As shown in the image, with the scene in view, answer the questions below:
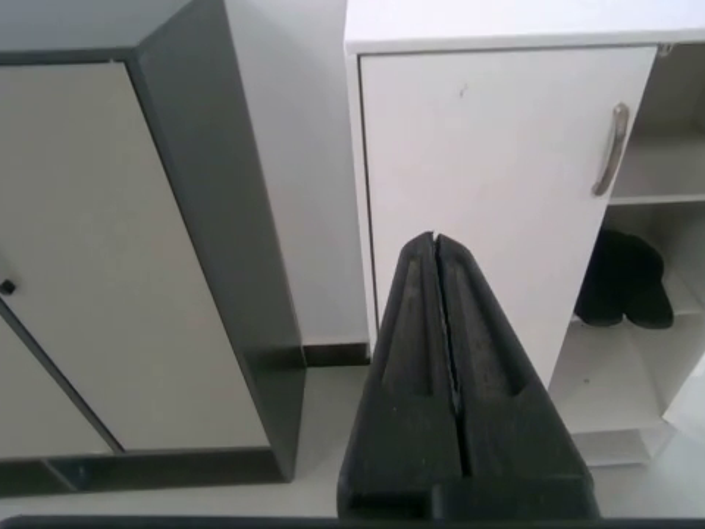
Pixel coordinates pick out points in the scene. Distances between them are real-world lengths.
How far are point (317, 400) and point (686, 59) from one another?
2.977 feet

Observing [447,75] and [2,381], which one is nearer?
[447,75]

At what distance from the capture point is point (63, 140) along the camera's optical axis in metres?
0.482

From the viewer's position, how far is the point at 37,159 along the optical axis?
49.7 centimetres

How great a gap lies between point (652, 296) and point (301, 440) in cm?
70.6

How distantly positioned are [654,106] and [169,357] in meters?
0.817

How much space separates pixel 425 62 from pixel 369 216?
0.555 feet

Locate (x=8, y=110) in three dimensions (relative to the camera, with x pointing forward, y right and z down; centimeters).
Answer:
(46.6, -31.0, -13.9)

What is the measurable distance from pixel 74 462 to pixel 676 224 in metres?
1.160

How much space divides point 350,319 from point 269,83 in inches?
20.09

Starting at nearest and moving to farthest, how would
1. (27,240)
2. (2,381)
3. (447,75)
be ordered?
(447,75), (27,240), (2,381)

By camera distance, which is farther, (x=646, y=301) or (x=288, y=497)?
(x=288, y=497)

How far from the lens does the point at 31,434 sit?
81.7 cm

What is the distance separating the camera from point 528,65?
416 millimetres

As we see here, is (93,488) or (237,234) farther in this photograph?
(93,488)

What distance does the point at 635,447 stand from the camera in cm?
87.6

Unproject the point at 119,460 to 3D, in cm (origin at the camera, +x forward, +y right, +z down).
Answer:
(95.9, -44.4, 37.6)

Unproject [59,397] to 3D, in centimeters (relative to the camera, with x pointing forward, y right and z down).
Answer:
(75.0, -43.2, 19.7)

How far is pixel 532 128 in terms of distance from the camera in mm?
454

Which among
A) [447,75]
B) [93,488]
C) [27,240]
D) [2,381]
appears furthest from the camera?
[93,488]

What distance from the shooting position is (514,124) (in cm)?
45.1

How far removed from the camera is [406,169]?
485 millimetres

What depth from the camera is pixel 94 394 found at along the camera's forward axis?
0.748 metres
